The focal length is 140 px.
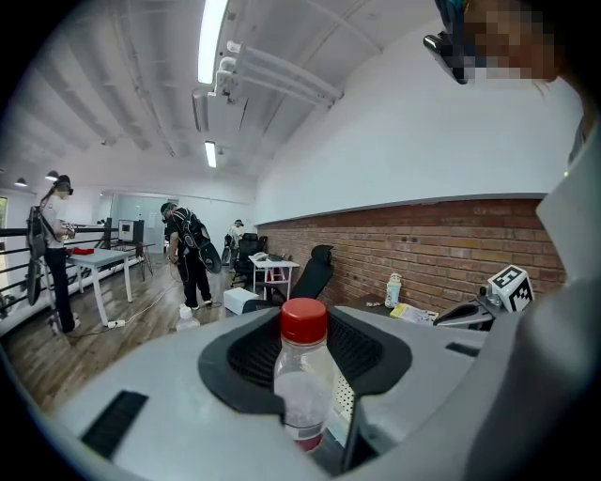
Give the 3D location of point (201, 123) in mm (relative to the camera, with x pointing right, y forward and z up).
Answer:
(-1578, 1594, 1826)

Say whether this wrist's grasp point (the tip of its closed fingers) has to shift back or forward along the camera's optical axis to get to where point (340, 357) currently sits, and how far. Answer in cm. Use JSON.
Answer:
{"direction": "back", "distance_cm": 3.7}

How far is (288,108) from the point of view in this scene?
70.26 inches

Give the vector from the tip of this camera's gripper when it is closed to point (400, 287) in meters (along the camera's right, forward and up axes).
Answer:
(0.612, 0.649, -0.249)

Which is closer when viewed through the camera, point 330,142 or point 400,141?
point 400,141

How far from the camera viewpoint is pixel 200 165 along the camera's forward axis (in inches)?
144.92

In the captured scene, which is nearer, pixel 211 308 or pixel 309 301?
pixel 309 301

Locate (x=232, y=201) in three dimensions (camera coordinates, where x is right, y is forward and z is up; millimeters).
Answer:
(-2247, 4295, 1219)

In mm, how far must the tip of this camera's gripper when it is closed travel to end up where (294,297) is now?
1337

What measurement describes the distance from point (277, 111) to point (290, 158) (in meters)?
0.841

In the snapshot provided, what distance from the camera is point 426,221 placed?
0.709m

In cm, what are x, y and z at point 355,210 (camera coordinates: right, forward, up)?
(48.7, 122.1, 25.2)

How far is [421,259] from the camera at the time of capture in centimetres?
72.8

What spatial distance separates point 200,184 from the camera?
375.4 centimetres

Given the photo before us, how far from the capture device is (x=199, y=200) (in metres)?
3.776

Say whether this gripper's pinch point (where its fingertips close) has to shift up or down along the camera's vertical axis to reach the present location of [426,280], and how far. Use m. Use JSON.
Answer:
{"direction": "down", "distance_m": 0.201}

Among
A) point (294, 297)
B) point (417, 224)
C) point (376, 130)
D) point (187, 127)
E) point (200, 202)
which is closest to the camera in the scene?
point (417, 224)

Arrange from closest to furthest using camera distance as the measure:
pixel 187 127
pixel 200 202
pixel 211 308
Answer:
pixel 211 308, pixel 187 127, pixel 200 202

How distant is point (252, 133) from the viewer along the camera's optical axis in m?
2.481

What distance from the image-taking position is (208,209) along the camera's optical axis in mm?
3937

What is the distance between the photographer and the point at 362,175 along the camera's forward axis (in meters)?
1.002

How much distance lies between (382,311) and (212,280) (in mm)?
3321

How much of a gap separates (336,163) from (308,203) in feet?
1.849

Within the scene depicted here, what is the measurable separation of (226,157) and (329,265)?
405.9 centimetres

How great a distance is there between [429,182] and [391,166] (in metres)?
0.288

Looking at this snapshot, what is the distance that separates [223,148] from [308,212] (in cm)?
288.4

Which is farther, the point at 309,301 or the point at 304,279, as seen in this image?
the point at 304,279
